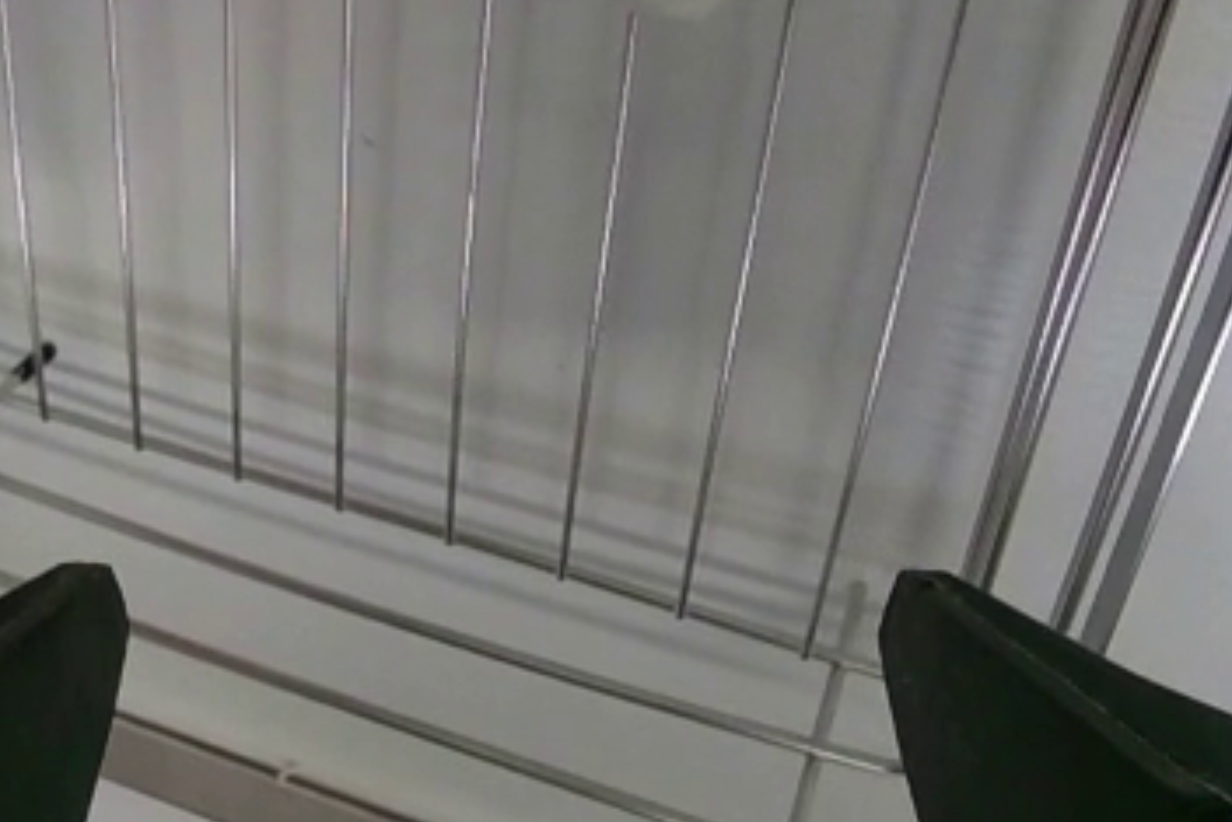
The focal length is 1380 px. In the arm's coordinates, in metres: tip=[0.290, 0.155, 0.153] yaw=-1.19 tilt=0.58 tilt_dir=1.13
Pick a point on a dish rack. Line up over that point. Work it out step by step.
Dish rack: pixel (285, 257)
Going straight down, the gripper lands at: (812, 193)
Error right in the image ≈ -0.128 m
Error up in the image ≈ -0.032 m
Image right, in the arm's axes = (cos(yaw), sin(yaw)) = (cos(-1.19), sin(-1.19)) = (0.372, -0.928)
Image up, in the arm's axes = (-sin(yaw), cos(yaw)) = (0.928, 0.372)
Move = error right × image right + error up × image up = -0.128 × (0.372, -0.928) + (-0.032) × (0.928, 0.372) = (-0.077, 0.107) m
Goal = tip + move = (0.290, 0.155) + (-0.077, 0.107) = (0.213, 0.262) m
Distance to move = √((-0.077)² + 0.107²) = 0.132 m
Lined up to begin with (within 0.02 m)? 0.132 ≥ 0.02, so no
